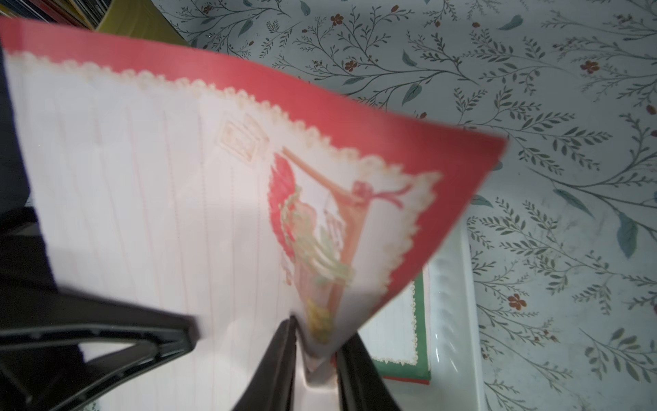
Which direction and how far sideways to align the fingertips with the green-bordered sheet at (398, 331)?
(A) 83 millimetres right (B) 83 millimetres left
(A) 83 millimetres right
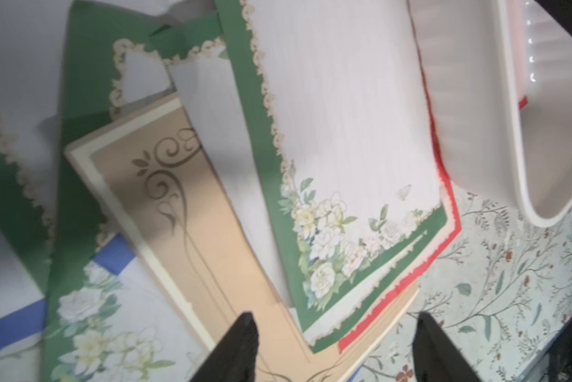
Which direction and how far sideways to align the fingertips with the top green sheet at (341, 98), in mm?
4 millimetres right
